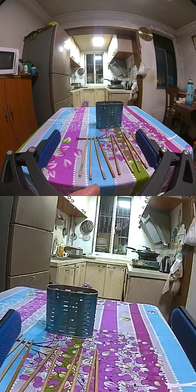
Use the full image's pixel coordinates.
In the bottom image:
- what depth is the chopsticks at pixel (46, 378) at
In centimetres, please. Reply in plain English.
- From where the picture was taken, the chopsticks at pixel (46, 378) is about 33 cm away.
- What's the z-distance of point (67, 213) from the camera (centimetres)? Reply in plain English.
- Point (67, 213) has a depth from the camera of 330 cm.
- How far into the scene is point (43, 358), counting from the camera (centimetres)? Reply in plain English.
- Point (43, 358) has a depth from the camera of 40 cm.
